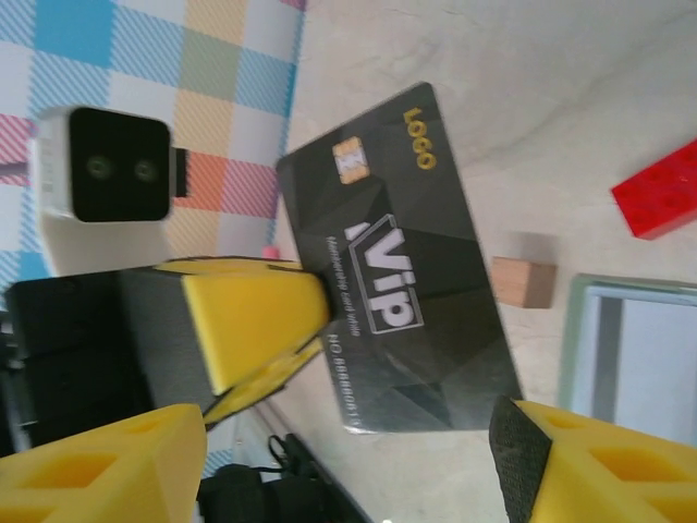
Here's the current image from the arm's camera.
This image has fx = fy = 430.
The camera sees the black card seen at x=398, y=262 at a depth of 112 mm.
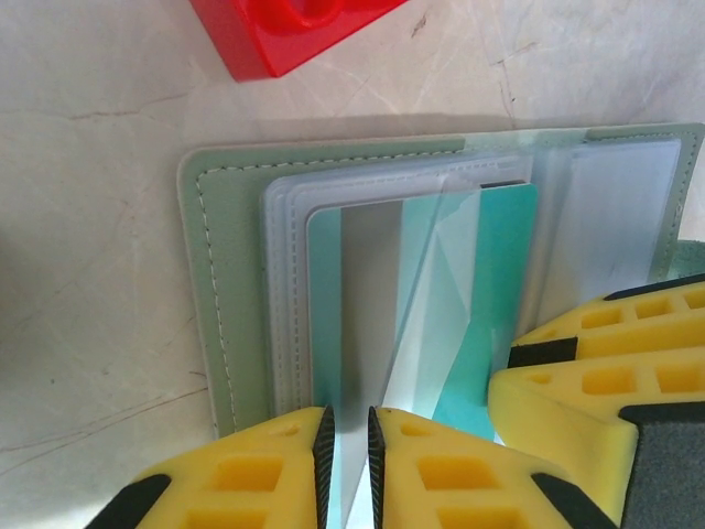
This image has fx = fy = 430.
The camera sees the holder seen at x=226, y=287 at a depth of 81 mm.
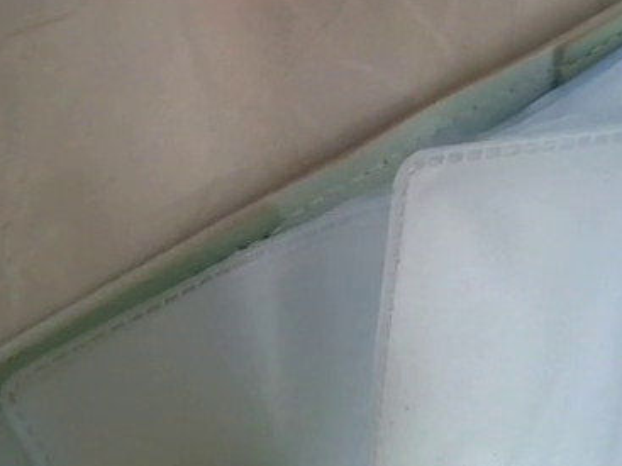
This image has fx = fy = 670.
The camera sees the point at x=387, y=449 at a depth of 96 mm.
